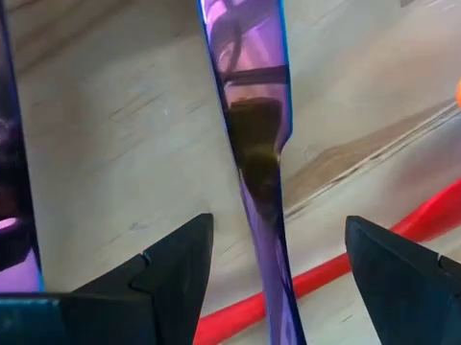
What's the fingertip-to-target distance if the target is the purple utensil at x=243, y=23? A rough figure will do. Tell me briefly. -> I'd put it at 0.07 m.
